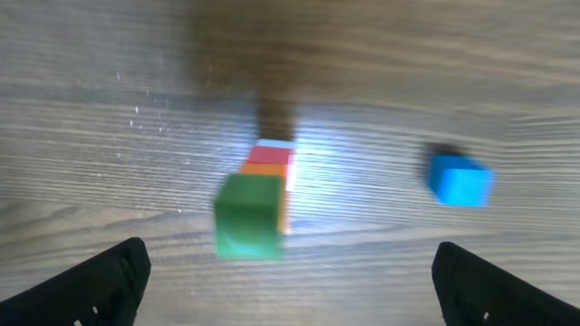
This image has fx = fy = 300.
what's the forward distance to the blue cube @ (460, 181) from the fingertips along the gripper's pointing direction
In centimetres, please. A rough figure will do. 9
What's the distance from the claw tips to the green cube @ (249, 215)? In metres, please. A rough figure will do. 0.02
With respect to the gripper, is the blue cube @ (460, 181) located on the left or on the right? right
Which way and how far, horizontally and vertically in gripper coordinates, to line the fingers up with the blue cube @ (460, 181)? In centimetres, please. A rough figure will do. 11 right and 2 down
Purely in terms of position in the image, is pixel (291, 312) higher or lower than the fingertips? lower
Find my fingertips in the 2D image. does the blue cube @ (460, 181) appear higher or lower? higher
